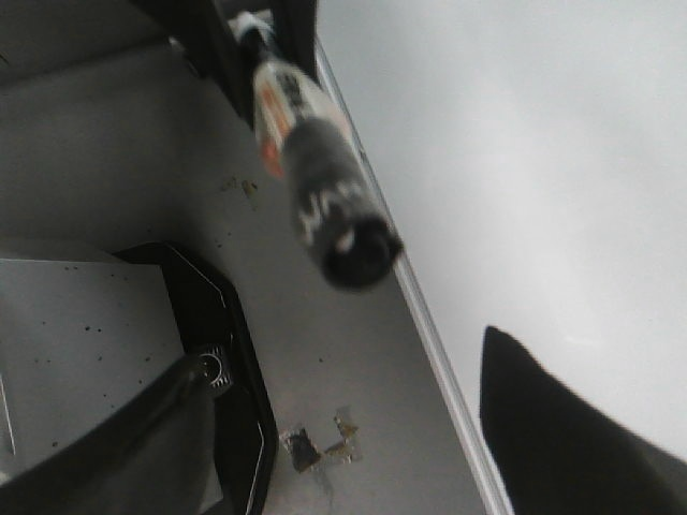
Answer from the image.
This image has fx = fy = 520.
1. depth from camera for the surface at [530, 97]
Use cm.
Around 30.1 centimeters
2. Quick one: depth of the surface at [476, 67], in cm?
Around 32.1 centimeters
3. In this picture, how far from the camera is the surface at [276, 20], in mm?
Around 150 millimeters
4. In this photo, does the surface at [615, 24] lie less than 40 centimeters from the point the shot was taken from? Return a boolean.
True
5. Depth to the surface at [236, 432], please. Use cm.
Around 87.7 centimeters
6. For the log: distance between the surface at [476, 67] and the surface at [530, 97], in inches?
Around 1.6 inches
